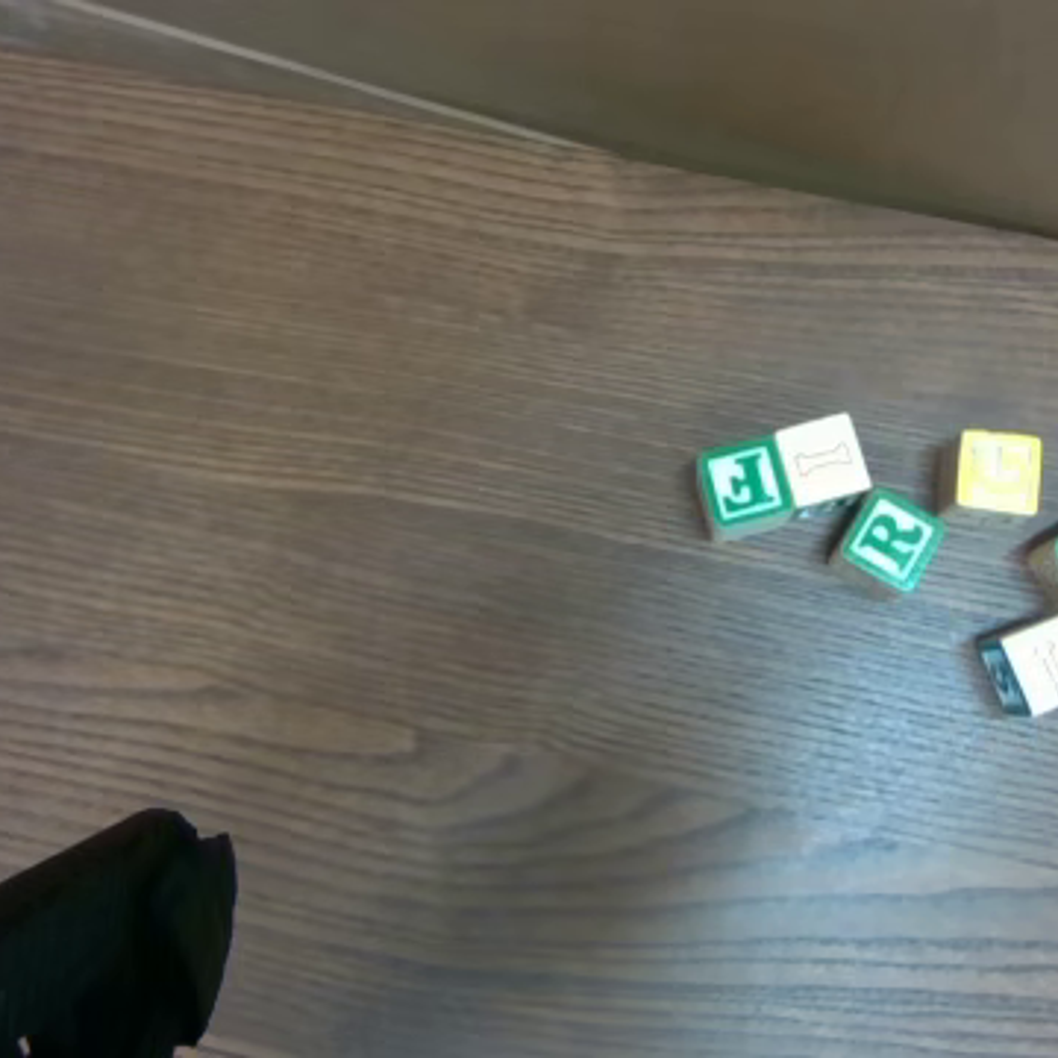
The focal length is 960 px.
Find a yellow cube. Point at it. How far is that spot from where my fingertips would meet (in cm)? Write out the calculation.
Where the fingertips would meet: pixel (659, 869), depth ≈ 9.5 cm
Yellow cube: pixel (991, 459), depth ≈ 35.6 cm
Forward = object depth - fingertip depth = 35.6 - 9.5 = 26.1 cm
Right of the fingertips ≈ 12.1 cm
Down from the fingertips ≈ -6.0 cm
Total distance = sqrt(forward^2 + right^2 + down^2) = sqrt(26.1^2 + 12.1^2 + (-6.0)^2) = 29.4 cm
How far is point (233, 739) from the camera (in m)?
0.370
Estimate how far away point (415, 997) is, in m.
0.352
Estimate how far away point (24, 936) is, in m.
0.073
